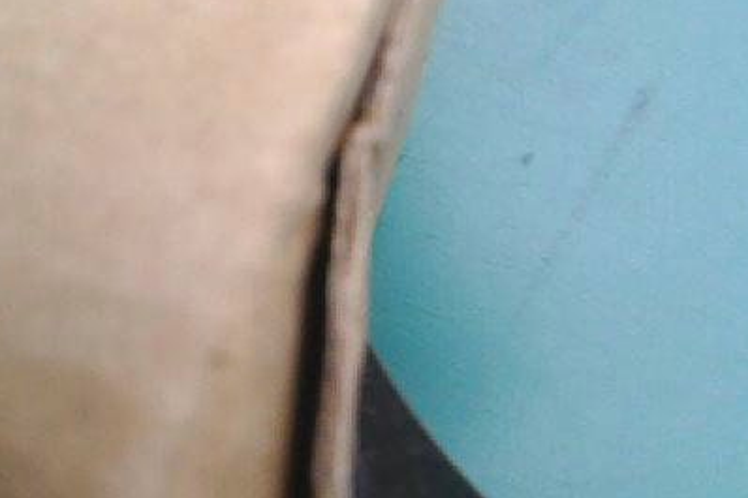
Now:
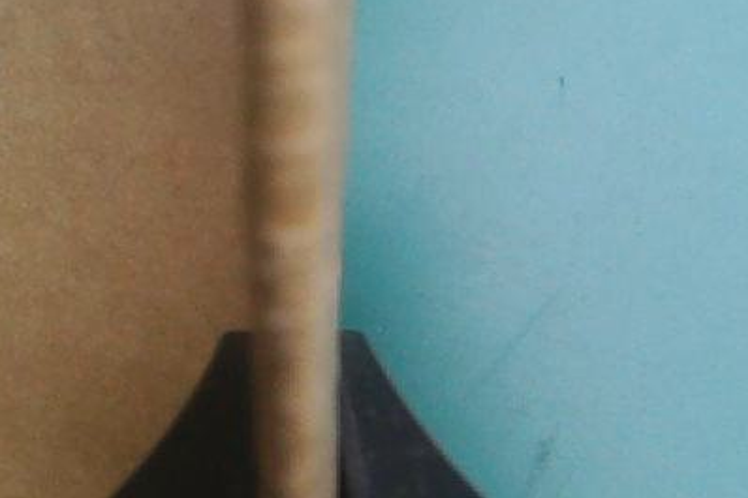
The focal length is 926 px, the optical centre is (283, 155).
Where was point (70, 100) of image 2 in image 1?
out of view
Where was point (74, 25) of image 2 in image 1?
out of view
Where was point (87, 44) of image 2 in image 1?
out of view
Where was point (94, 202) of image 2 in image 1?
out of view
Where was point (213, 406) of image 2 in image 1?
on the gripper
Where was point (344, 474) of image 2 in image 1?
on the gripper
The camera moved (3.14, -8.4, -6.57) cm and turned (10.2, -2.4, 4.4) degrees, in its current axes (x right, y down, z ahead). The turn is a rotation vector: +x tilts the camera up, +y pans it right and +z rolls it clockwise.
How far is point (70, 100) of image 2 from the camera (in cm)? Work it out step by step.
In image 1: out of view, so can't triangulate
Estimated depth ≈ 19.8 cm
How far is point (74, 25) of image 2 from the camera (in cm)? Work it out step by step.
In image 1: out of view, so can't triangulate
Estimated depth ≈ 19.5 cm
